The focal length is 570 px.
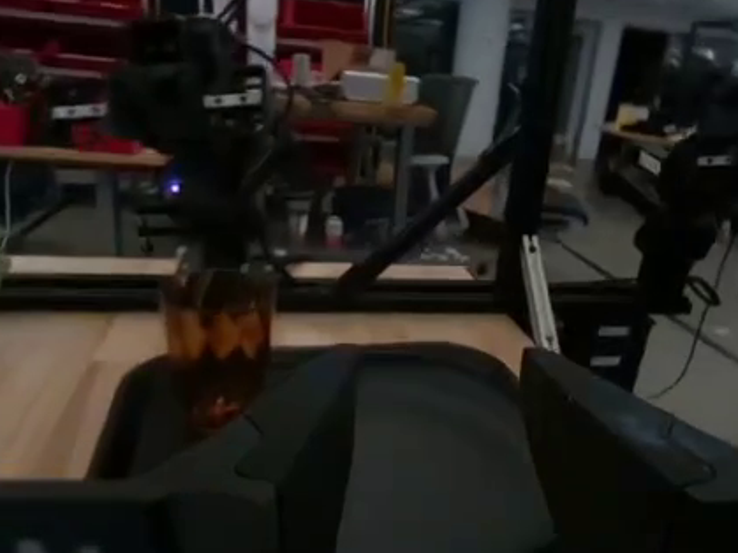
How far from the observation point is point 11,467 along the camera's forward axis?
0.400m

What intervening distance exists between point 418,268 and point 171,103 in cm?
40.4

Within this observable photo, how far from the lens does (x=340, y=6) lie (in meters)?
3.484

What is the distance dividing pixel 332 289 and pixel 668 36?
458.1cm

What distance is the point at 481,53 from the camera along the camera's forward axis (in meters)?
4.452

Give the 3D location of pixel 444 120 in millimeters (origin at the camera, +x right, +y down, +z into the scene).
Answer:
(299, -611, 2226)

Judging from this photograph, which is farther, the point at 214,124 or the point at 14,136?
the point at 14,136

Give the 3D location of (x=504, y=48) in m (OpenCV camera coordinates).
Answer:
(1.071, -1.797, 4.435)

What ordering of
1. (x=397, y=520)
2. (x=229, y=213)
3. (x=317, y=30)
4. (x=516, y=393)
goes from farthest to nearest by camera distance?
(x=317, y=30) > (x=229, y=213) > (x=516, y=393) > (x=397, y=520)

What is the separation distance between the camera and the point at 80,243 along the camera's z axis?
102.34 inches

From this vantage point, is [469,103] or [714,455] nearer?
[714,455]

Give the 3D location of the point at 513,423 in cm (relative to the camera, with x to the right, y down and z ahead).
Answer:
(11.3, 11.4, 43.8)

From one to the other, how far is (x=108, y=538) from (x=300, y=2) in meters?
3.759

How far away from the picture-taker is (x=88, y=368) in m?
0.525

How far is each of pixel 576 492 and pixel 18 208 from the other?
2913 mm

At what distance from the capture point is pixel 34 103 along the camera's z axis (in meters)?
1.916

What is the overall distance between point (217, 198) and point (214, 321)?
0.569 feet

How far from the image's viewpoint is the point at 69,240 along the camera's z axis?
8.582 feet

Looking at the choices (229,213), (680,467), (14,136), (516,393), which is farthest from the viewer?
(14,136)

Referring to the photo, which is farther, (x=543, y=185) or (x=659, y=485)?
(x=543, y=185)

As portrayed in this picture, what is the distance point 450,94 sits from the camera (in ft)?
7.249

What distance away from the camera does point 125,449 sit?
419 millimetres

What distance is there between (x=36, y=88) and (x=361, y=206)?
1.291 m
